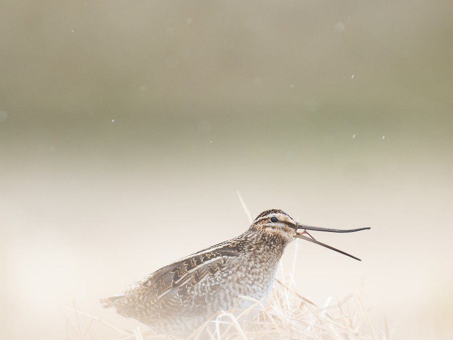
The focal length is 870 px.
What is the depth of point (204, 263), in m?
0.804
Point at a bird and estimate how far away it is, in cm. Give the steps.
Location: (216, 276)
Edge pixels: (125, 316), (369, 228)
Apparent size = sqrt((369 - 125)**2 + (316 - 228)**2) = 259 px
True size ~ 24.0 cm
Depth = focal length * true size / apparent size = 870 * 24.0 / 259 = 80.6 cm
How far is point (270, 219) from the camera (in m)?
0.812
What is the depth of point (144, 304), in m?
0.799
